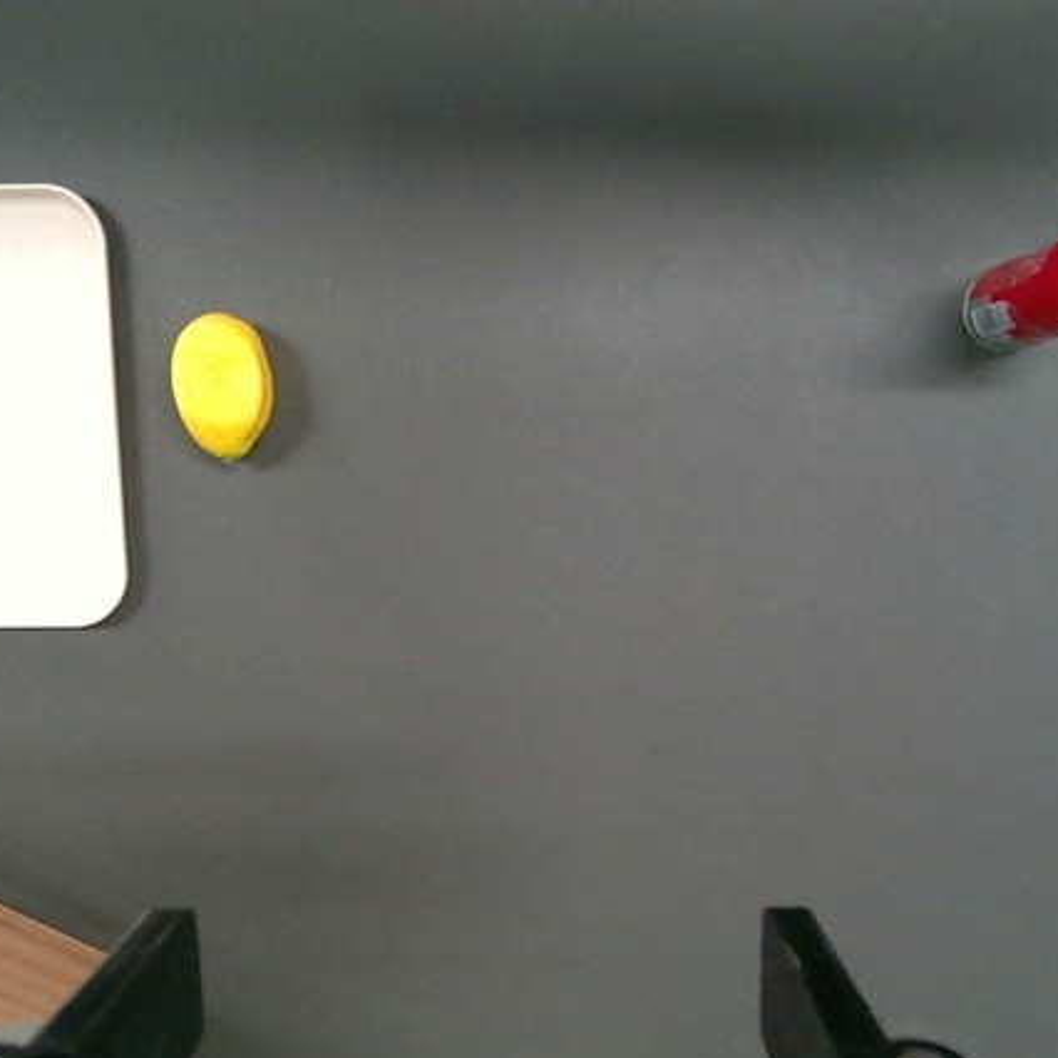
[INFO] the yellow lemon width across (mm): 57
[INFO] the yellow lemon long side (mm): 84
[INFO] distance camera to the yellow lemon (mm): 559
